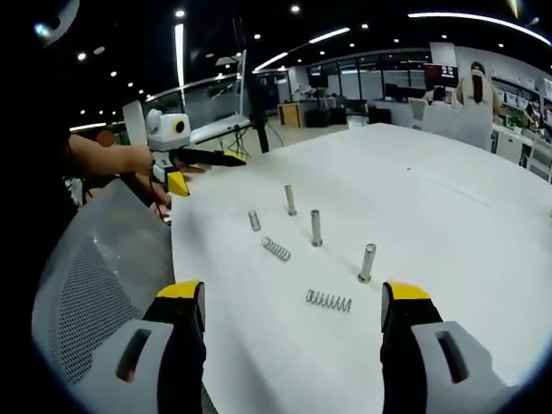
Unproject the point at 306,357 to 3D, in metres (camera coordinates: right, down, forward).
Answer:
(0.027, 0.147, 0.142)

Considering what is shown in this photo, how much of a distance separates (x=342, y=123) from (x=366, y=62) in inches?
77.59

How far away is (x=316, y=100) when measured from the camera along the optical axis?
14.264ft

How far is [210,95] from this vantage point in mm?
4654

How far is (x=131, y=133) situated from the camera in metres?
3.995

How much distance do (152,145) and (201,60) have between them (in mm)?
4982

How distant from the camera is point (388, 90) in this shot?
11.615 ft

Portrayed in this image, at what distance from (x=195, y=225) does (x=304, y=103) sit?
484.1 centimetres

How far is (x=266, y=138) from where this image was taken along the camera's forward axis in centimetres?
80.8

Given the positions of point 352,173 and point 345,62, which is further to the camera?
point 345,62

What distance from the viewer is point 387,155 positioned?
0.535 meters

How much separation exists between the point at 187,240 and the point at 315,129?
462.5cm

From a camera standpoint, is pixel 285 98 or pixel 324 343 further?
pixel 285 98

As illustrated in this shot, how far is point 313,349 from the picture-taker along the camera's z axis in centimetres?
14.8

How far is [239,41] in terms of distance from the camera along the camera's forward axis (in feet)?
1.783

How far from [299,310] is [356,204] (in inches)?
9.09

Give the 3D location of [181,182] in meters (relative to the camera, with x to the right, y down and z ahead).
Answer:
(-0.130, -0.033, 0.236)

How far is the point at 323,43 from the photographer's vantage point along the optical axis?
374.5 cm

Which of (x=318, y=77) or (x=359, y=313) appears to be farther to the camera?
(x=318, y=77)

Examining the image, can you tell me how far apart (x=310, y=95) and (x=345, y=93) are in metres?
1.074

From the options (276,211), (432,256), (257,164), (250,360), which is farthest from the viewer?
(257,164)

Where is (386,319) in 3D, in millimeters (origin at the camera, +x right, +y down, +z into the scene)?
(77, 82, 103)

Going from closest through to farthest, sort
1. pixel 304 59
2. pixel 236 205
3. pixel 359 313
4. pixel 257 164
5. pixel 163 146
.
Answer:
pixel 359 313 < pixel 163 146 < pixel 236 205 < pixel 257 164 < pixel 304 59
